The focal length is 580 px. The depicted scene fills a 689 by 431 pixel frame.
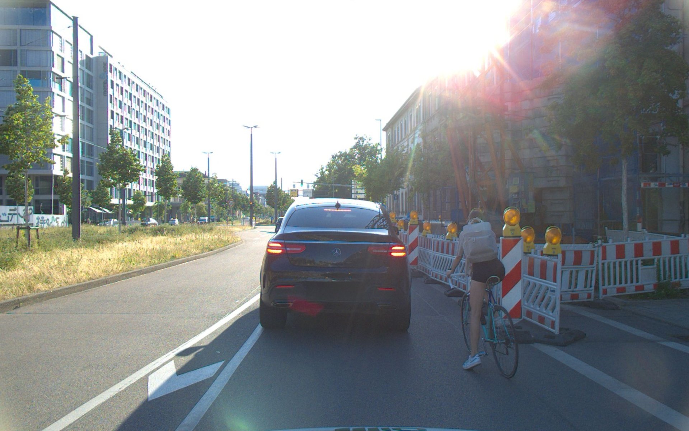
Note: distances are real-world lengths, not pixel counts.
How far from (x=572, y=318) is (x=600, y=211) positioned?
13.1 meters

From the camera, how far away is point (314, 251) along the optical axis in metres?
6.99

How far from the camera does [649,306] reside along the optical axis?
9973mm

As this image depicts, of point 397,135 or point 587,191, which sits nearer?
point 587,191

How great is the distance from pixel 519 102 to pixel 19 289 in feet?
44.7

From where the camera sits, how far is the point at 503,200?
1522 centimetres

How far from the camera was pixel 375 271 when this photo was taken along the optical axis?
6995 millimetres

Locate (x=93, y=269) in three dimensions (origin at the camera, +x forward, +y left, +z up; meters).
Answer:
(12.91, 5.71, -1.23)

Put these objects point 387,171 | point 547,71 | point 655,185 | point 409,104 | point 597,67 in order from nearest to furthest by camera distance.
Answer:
point 597,67 < point 547,71 < point 655,185 < point 387,171 < point 409,104

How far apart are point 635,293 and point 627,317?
6.19 ft

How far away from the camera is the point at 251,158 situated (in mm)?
73436

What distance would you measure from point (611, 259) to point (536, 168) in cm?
652

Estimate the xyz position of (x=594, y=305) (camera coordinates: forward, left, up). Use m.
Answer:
(10.30, -4.34, -1.59)

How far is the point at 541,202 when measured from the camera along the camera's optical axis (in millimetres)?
16096

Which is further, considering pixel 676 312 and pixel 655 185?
pixel 655 185

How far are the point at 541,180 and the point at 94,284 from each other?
38.8ft

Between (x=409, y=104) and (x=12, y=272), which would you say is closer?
(x=12, y=272)

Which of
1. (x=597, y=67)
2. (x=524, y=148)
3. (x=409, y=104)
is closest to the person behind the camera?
(x=597, y=67)

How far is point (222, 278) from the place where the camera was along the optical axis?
44.9 ft

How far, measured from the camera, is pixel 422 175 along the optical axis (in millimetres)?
30663

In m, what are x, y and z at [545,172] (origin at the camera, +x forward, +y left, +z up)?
(16.38, -5.52, 1.07)

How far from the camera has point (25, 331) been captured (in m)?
7.47

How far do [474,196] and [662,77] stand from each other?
5921 millimetres
